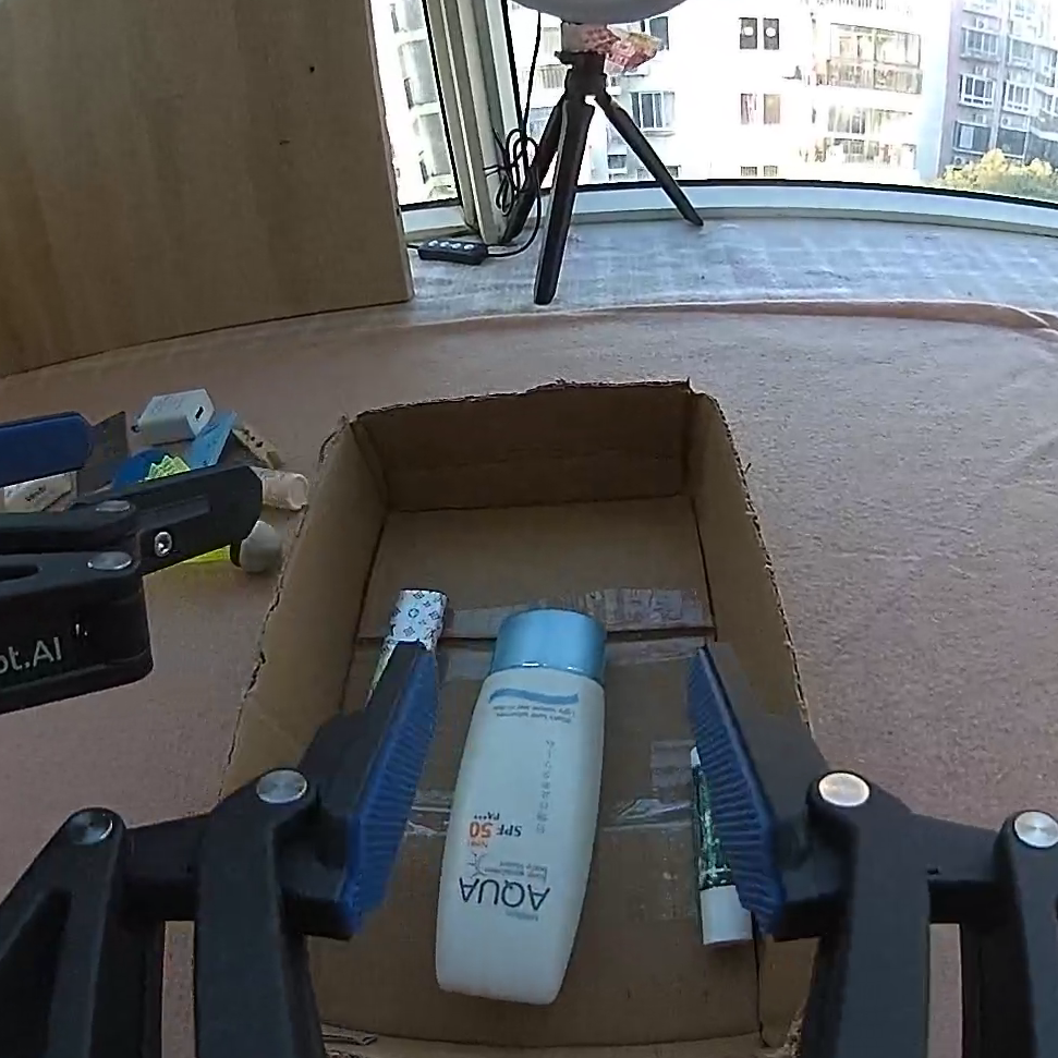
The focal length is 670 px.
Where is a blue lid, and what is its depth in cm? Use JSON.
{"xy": [535, 637], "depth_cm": 24.4}
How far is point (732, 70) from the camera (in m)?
0.540
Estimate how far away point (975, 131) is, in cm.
53.6
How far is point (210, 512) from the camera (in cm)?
13.7
